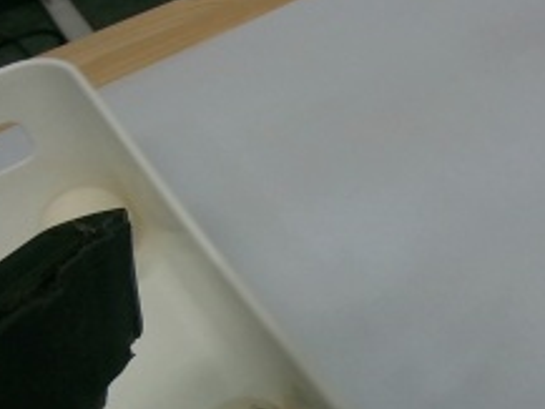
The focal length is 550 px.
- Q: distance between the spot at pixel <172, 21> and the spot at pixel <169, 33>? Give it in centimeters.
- 1.8 cm
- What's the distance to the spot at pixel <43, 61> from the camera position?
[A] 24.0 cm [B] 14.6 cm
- [A] 24.0 cm
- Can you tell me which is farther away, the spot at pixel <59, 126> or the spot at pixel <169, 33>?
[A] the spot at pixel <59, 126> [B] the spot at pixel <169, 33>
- [B] the spot at pixel <169, 33>
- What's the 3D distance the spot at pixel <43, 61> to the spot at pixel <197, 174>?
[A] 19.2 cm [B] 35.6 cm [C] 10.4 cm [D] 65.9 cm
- [C] 10.4 cm
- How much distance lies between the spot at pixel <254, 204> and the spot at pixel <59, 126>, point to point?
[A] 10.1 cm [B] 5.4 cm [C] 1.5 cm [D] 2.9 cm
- [A] 10.1 cm
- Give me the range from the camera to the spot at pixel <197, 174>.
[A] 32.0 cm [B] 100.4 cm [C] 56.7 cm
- [A] 32.0 cm
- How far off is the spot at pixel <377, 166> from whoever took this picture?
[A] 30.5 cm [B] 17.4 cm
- [A] 30.5 cm
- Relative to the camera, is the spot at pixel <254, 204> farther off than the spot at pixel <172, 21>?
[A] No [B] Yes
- [A] No
